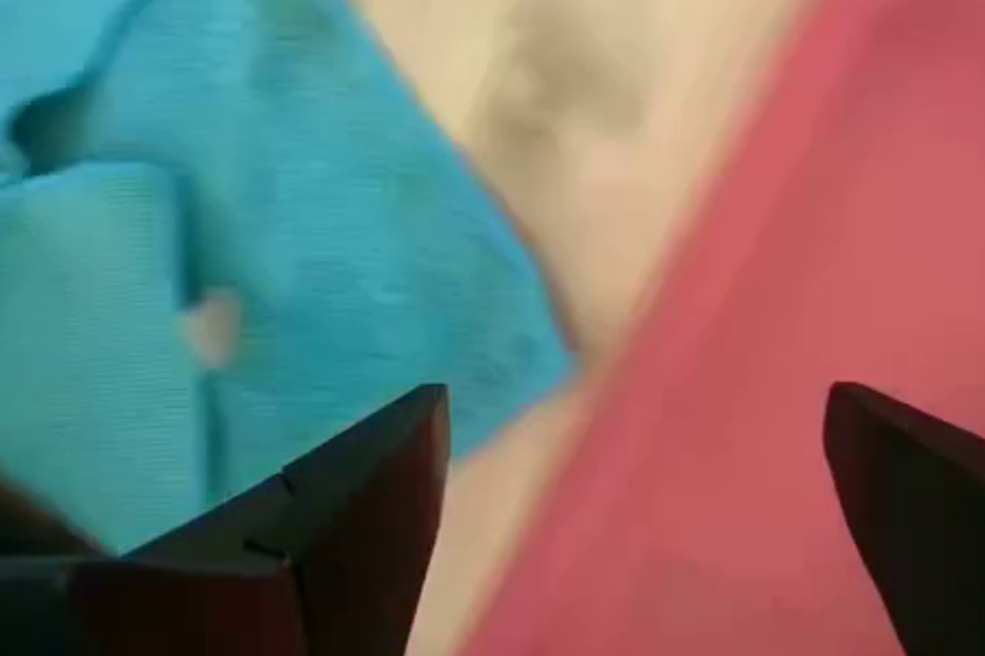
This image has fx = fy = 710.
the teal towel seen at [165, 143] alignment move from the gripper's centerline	14 centimeters left / 2 centimeters up
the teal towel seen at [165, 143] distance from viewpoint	22 centimeters
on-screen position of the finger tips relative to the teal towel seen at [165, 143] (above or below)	below
